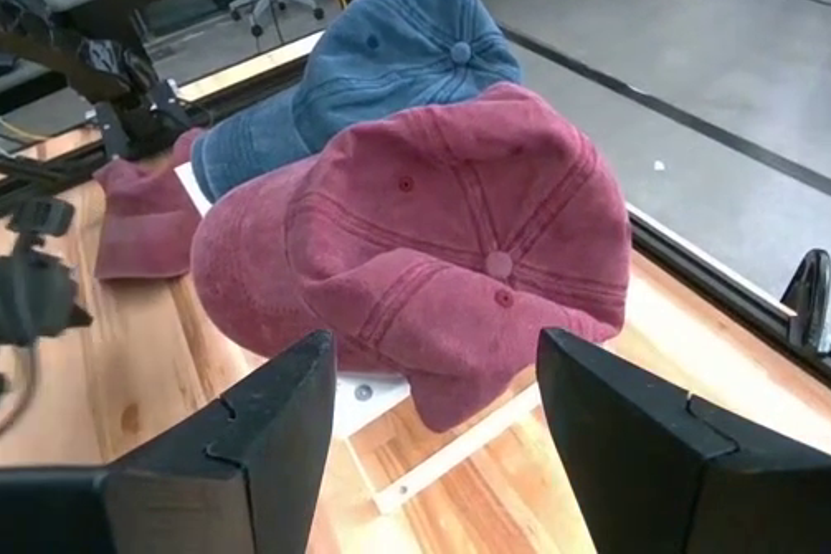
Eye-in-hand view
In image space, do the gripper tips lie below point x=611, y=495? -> no
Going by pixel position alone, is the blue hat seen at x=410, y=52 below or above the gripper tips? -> above
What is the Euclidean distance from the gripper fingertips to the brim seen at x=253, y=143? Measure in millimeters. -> 321 mm
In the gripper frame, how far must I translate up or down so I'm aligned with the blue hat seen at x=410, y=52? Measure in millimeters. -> up 58 mm
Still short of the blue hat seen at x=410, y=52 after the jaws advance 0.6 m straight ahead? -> no
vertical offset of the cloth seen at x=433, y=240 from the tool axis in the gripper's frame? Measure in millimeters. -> down 43 mm
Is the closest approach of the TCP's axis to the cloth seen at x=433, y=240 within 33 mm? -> no
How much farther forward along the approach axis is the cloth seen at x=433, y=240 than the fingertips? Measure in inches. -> 8 in
